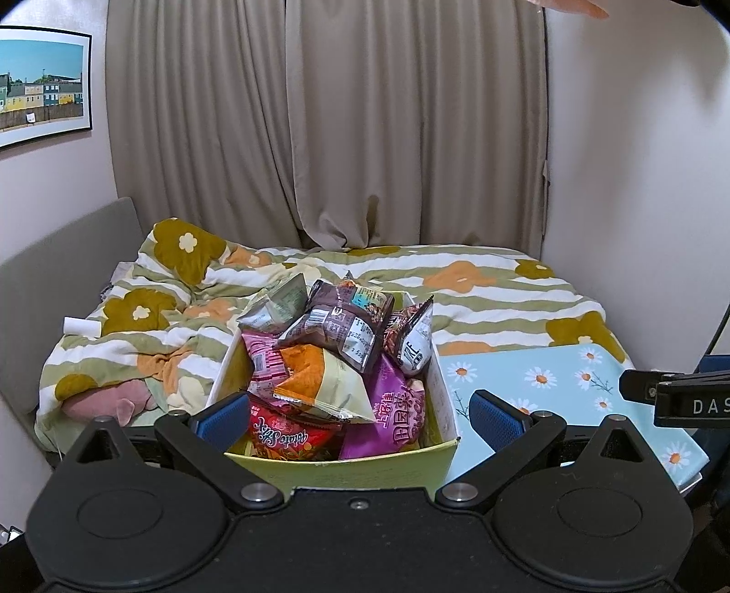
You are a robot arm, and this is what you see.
### Next: the pink plush seen at column 109, row 402 or the yellow-green box seen at column 346, row 470, which is closer to the camera? Tell me briefly.
The yellow-green box, it seems.

### Please report the distance between the lens and the brown bag seen at column 342, row 324. In centimeters, please. Round it. Tell me briefly.
That's 34 centimeters.

### How far is the light-blue daisy-print board seen at column 570, row 392 from me, looking through this camera (centimeters)? Round it. Tell me briefly.
Depth: 47 centimeters.

### From the camera, how far is the red bag seen at column 287, row 438 (centimeters)? Round it. Tell me briefly.
Close to 30 centimeters.

### Let me know the depth of the striped flower-print duvet seen at column 479, row 292. In centimeters, please. Round it. Tell me briefly.
Close to 112 centimeters.

### What's the extra depth of the surface at column 353, row 135 beyond the purple bag seen at column 392, row 410 (centimeters)? Round it. Tell me briefly.
Close to 97 centimeters.

